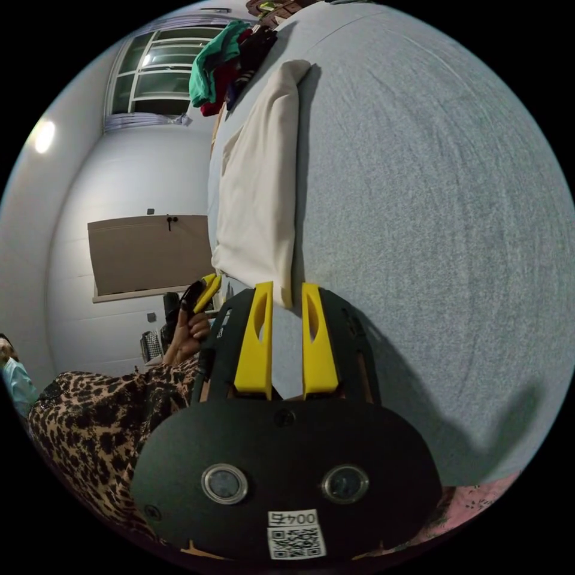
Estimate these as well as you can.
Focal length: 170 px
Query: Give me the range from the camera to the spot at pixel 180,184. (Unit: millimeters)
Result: About 2260 millimeters.
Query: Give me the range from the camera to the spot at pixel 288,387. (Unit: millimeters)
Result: About 240 millimeters.
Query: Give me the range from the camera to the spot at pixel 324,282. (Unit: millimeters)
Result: About 160 millimeters.
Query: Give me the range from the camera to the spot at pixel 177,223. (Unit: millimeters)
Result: About 1730 millimeters.
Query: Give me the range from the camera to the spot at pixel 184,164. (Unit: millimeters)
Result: About 2283 millimeters.
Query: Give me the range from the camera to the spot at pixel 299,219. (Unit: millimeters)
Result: About 178 millimeters.
